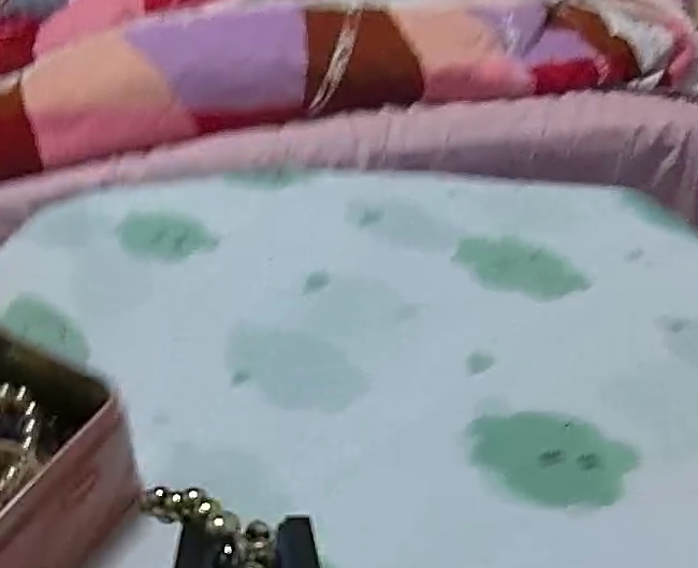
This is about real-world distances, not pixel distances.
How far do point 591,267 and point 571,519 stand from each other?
0.516 feet

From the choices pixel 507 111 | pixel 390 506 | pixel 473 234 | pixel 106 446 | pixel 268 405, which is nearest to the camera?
pixel 106 446

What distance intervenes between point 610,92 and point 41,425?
1.105 metres

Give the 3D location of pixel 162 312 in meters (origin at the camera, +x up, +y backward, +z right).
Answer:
(-0.013, -0.307, -0.089)

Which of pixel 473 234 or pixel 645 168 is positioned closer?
pixel 473 234

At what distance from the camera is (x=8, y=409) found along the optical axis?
22.5 cm

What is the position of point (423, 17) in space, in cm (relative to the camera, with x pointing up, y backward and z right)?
(44.2, -102.9, 13.5)

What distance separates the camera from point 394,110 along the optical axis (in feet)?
3.109

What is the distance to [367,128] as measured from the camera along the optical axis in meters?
0.913

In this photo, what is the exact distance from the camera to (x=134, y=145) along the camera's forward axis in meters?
0.830

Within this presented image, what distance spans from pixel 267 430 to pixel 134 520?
63 millimetres

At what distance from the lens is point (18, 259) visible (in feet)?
1.135

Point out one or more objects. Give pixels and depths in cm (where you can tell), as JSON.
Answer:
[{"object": "open metal tin", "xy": [33, 488], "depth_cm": 17.1}, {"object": "silver beaded necklace", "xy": [232, 563]}]

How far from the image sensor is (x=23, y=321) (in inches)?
11.83

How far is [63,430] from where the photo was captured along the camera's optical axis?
0.766ft

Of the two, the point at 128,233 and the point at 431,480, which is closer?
the point at 431,480

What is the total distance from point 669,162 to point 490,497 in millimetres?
1019

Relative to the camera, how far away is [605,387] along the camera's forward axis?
265 millimetres
